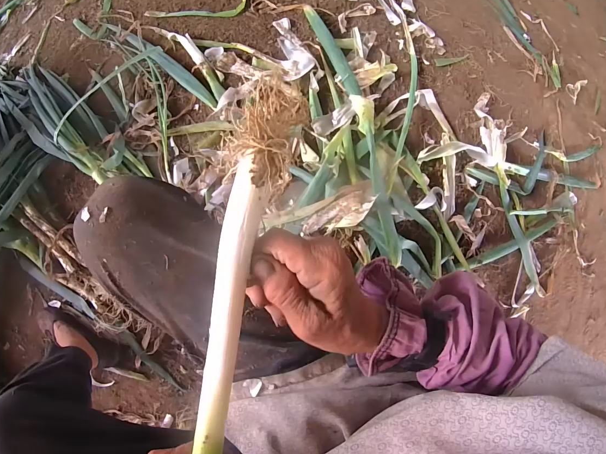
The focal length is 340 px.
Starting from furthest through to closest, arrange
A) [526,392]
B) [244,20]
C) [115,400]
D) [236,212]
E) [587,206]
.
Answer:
[587,206], [244,20], [115,400], [526,392], [236,212]

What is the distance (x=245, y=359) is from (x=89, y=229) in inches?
7.55

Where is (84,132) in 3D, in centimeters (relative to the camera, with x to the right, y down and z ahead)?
(-50.8, -22.1, 63.5)

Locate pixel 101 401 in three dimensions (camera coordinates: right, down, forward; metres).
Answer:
(-0.486, 0.411, 0.613)

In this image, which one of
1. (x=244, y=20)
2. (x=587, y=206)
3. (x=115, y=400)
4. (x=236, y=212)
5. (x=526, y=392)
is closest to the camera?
(x=236, y=212)

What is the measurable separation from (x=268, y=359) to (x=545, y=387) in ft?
0.858

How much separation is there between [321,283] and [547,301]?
3.029 feet

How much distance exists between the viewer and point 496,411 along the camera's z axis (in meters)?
0.181

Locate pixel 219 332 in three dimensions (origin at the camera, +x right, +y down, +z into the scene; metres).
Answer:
(-0.054, 0.068, 0.205)

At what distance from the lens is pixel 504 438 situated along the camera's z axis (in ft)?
0.550

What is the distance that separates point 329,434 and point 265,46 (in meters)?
0.793

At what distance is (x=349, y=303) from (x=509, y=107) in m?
0.891

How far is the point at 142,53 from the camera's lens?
66.6 cm

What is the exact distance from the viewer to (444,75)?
30.19 inches

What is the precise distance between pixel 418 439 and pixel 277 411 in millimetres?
134

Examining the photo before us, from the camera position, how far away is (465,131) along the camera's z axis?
0.766 meters

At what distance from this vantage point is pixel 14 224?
58.6 cm

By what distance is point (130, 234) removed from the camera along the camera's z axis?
0.864 ft

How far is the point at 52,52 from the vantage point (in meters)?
0.676

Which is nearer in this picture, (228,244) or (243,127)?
(228,244)

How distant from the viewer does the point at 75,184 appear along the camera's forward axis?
65.7 centimetres

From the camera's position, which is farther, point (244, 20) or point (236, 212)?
point (244, 20)

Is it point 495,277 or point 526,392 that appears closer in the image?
point 526,392
